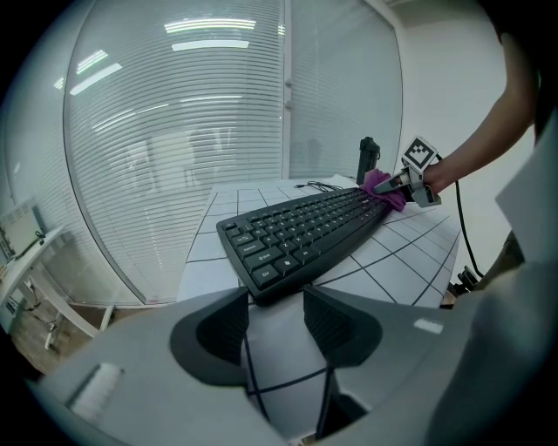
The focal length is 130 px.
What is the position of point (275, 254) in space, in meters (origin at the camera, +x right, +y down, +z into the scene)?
(-0.004, 0.034, 0.134)

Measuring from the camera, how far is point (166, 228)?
0.522 metres

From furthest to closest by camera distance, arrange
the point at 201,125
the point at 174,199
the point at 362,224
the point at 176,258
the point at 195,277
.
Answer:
the point at 176,258, the point at 174,199, the point at 201,125, the point at 362,224, the point at 195,277

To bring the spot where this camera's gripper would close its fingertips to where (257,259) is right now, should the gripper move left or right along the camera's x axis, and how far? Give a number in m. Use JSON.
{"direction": "left", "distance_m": 0.029}

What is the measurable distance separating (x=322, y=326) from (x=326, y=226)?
0.138m

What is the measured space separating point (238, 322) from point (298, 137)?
27.16 inches

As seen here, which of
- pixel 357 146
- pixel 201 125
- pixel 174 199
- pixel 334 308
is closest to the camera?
pixel 334 308

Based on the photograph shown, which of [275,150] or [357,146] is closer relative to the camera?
[275,150]

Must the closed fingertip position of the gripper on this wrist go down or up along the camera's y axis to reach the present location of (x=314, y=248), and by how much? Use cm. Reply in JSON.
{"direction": "up", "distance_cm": 2.3}

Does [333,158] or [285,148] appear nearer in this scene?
[285,148]

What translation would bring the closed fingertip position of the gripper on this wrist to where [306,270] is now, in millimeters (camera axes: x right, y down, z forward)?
(19, -6, 14)

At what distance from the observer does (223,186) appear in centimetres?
45.2

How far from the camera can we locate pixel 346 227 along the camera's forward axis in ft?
0.605

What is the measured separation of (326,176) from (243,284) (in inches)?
29.93

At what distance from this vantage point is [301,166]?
641 mm

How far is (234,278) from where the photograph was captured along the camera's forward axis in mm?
130

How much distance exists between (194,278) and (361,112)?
1050mm

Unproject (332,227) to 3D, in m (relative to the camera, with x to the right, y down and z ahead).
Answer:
(0.077, 0.008, 0.181)

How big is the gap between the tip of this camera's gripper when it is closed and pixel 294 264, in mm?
20

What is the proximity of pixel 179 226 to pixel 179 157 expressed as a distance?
320mm

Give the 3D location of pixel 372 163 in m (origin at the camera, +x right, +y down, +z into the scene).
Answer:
(0.407, -0.257, 0.473)

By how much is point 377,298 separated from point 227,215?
0.270 metres

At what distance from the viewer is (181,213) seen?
524mm

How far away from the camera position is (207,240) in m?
0.182

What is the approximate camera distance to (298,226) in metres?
0.185

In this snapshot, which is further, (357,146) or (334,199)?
(357,146)

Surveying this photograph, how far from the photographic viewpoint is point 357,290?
114 mm
